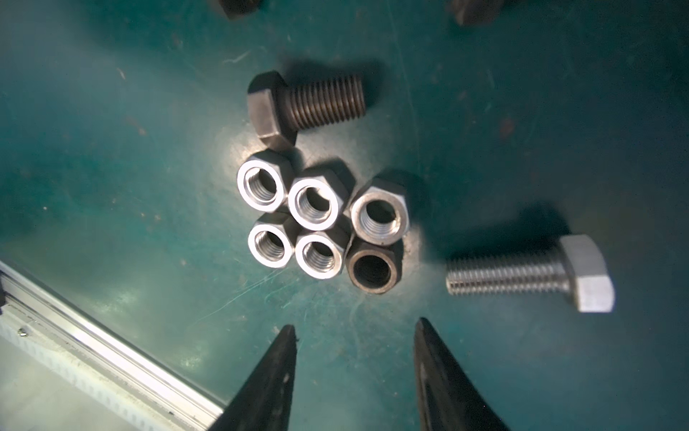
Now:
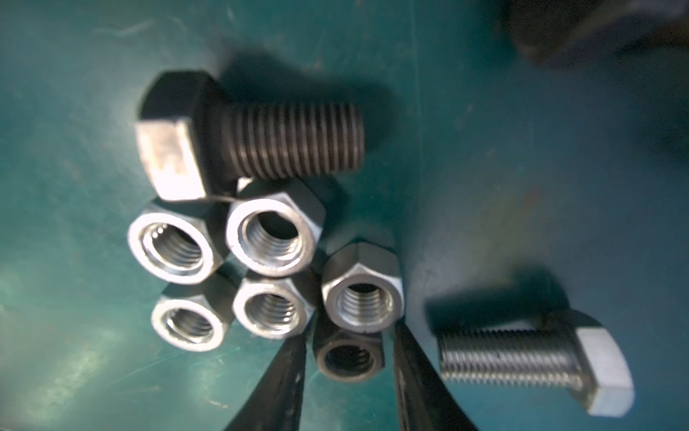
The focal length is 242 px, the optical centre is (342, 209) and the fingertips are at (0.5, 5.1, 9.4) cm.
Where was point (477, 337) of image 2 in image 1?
[478, 259]
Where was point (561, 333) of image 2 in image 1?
[553, 248]
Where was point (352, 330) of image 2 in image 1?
[373, 243]
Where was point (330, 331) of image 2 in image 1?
[356, 246]
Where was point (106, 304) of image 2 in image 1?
[217, 242]
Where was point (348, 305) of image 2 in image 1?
[370, 226]
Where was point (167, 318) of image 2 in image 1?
[258, 238]
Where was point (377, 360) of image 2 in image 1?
[394, 272]
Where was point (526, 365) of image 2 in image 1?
[519, 276]
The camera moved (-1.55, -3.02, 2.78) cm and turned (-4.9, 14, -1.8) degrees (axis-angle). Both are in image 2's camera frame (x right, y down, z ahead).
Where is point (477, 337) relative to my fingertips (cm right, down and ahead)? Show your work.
Match in image 1: (478, 259)
Lens distortion: small
Corrected for the turn = (478, 259) rotated by (4.9, -14, 1.8) degrees = (406, 237)
Parallax in y = 237 − 337 = -100 px
Pixels from centre = 237 − 209 = 28 px
Depth = (focal length × move down − pixels from centre × move ahead) / parallax = (242 × (-3.02) − 28 × 2.78) / (-100) = (-730.84 − 77.84) / (-100) = -808.68 / (-100) = 8.1 cm
Right of the camera ≈ 4.5 cm
Down from the camera ≈ 4.0 cm
Offset = (right, down, depth) − fingertips = (4.5, 4.0, 8.1) − (0.5, 5.1, 9.4) = (4.0, -1.1, -1.3) cm
Between the fingers? maybe
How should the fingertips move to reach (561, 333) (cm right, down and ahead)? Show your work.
Match in image 1: (553, 248)
Lens distortion: small
Corrected for the turn = (553, 248) rotated by (4.9, -14, 1.8) degrees = (464, 227)
Parallax in y = 227 − 333 = -106 px
Pixels from centre = 227 − 209 = 18 px
Depth = (focal length × move down − pixels from centre × move ahead) / parallax = (242 × (-3.02) − 18 × 2.78) / (-106) = (-730.84 − 50.04) / (-106) = -780.88 / (-106) = 7.4 cm
Right of the camera ≈ 6.7 cm
Down from the camera ≈ 3.5 cm
Offset = (right, down, depth) − fingertips = (6.7, 3.5, 7.4) − (0.5, 5.1, 9.4) = (6.2, -1.6, -2.0) cm
Between the fingers? no
